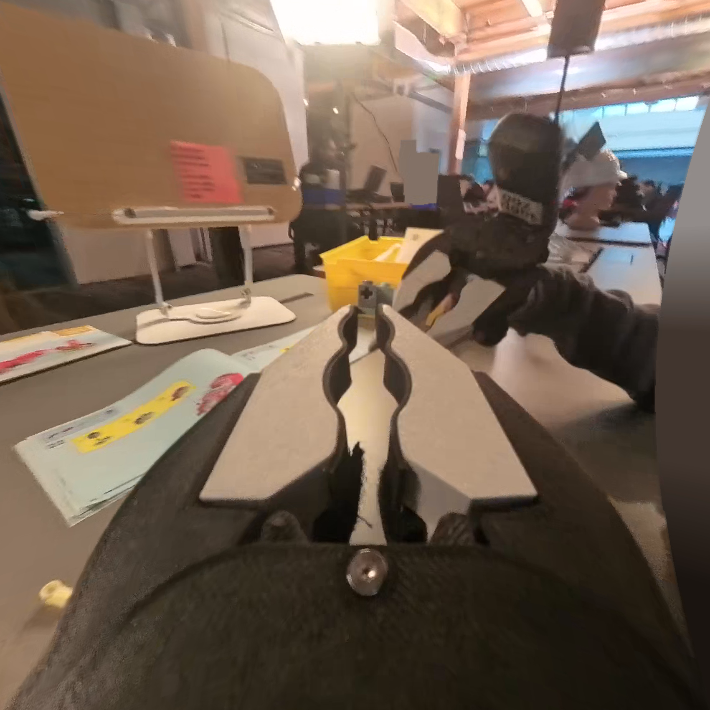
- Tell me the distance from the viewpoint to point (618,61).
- 4288 mm
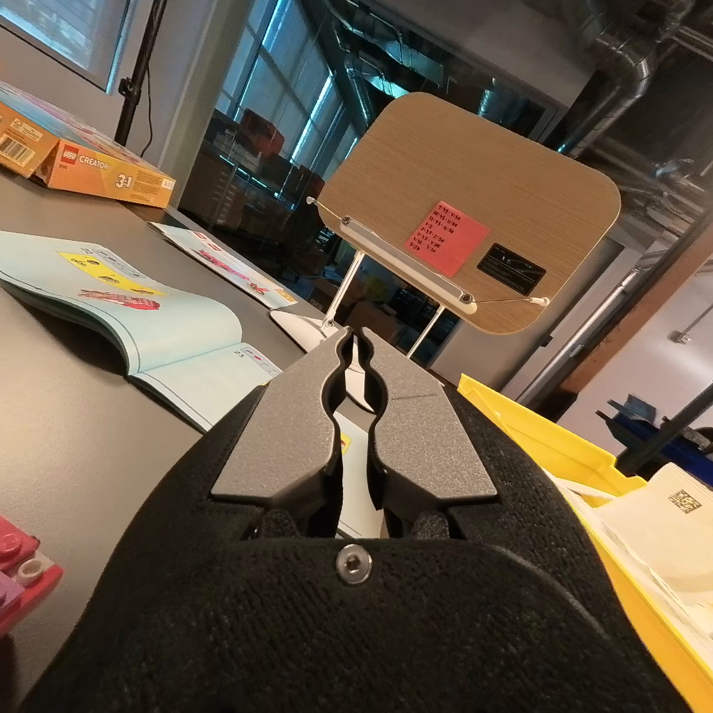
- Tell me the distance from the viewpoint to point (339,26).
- 3356 mm
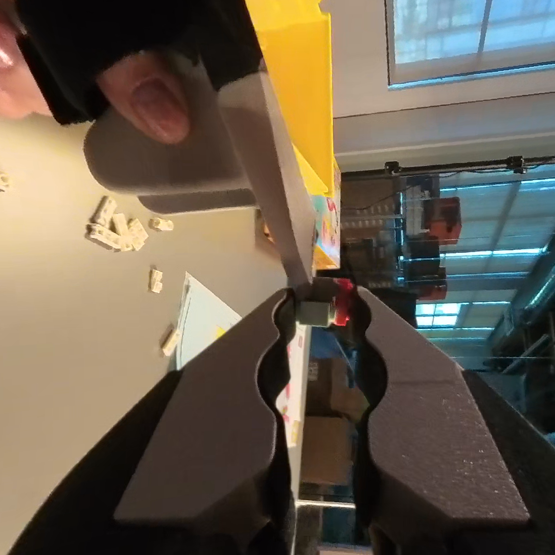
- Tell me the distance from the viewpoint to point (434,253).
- 4555 mm
